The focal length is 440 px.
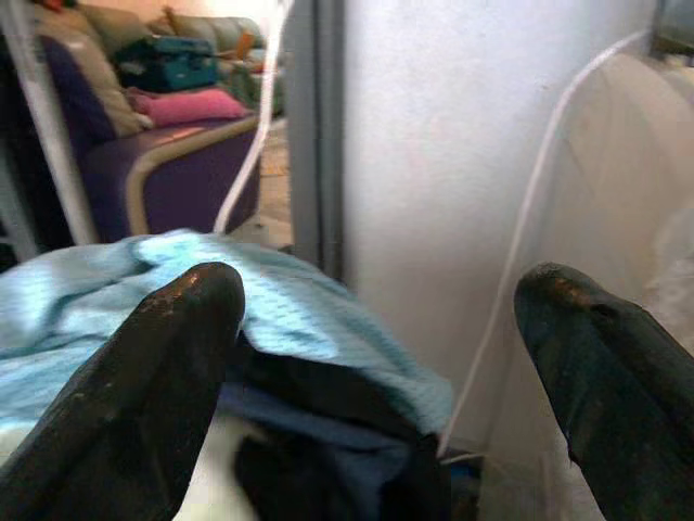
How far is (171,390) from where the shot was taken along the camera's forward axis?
68 mm

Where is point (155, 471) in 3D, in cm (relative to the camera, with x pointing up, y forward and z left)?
(-3.1, 6.4, 2.8)

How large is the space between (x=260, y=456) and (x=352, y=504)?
0.04m

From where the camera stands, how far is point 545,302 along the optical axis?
91 millimetres

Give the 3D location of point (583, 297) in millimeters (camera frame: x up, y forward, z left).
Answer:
(-7, 81, -43)

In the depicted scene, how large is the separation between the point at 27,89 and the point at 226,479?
0.93 meters

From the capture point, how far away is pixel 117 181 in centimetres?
104.3

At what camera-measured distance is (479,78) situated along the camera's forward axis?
572 mm

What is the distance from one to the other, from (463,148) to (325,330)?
480 mm

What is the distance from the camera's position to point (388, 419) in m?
0.21

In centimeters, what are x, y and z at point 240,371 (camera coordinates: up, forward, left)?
(-5.4, 21.2, 5.3)

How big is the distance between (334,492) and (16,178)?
3.049 feet

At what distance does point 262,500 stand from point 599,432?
135 millimetres

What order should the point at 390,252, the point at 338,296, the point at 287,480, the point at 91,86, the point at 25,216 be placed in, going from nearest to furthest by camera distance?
the point at 287,480, the point at 338,296, the point at 390,252, the point at 25,216, the point at 91,86

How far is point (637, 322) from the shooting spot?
7.1 cm

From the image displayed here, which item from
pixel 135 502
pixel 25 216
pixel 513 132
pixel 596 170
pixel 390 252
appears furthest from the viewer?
pixel 25 216

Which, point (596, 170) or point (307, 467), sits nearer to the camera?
point (307, 467)

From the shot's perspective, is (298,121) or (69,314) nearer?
(69,314)

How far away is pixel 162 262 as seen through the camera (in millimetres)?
242

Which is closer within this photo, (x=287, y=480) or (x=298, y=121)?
(x=287, y=480)

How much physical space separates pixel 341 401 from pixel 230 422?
5.2 centimetres

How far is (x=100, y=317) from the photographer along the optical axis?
20.8 cm

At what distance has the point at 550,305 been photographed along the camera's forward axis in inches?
3.50
